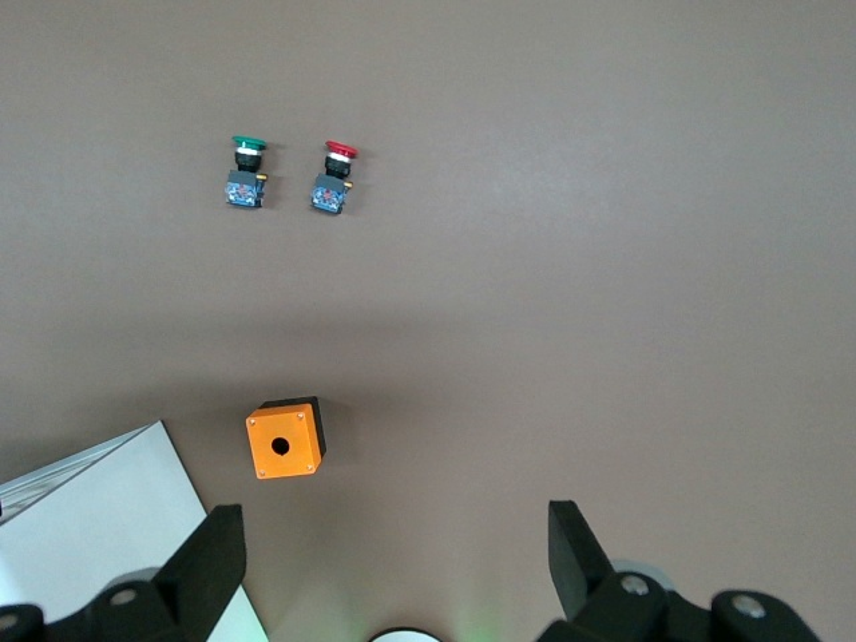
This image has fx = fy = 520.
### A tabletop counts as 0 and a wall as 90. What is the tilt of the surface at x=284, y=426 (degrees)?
Approx. 3°.

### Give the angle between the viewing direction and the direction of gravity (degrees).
Approx. 10°.

